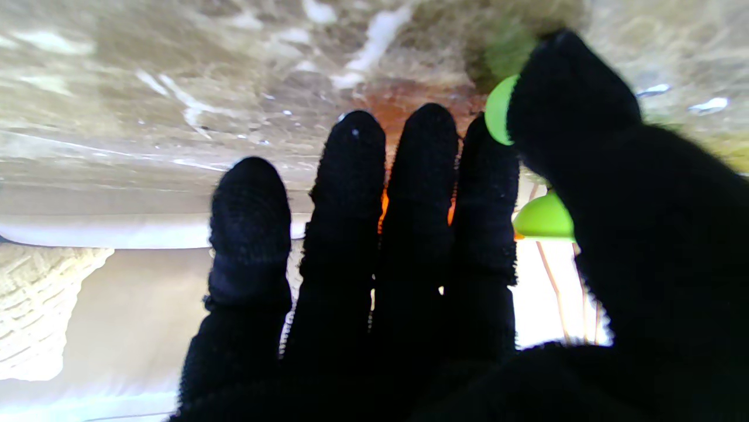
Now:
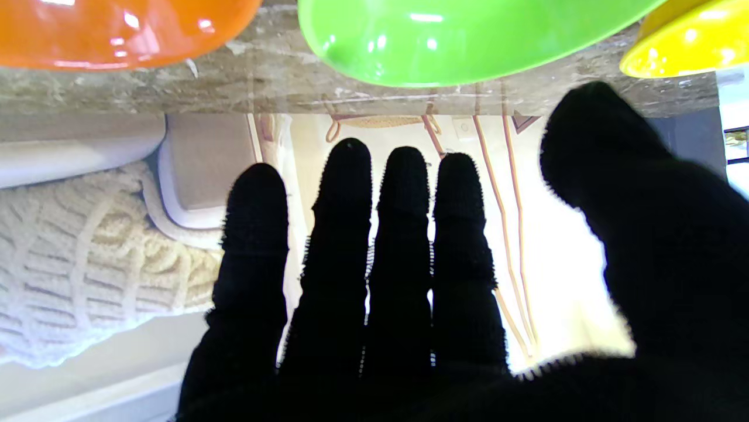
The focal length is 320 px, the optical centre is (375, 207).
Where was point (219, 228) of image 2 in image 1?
hidden
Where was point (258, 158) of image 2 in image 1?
hidden
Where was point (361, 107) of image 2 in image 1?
hidden
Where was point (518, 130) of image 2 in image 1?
hidden
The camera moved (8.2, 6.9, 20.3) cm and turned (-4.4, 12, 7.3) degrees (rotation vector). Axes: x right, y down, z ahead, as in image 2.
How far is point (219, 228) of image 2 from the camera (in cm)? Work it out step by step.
In image 1: hidden, so can't triangulate
Depth ≈ 34.3 cm
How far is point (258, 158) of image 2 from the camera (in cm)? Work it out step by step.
In image 1: hidden, so can't triangulate
Depth ≈ 37.7 cm
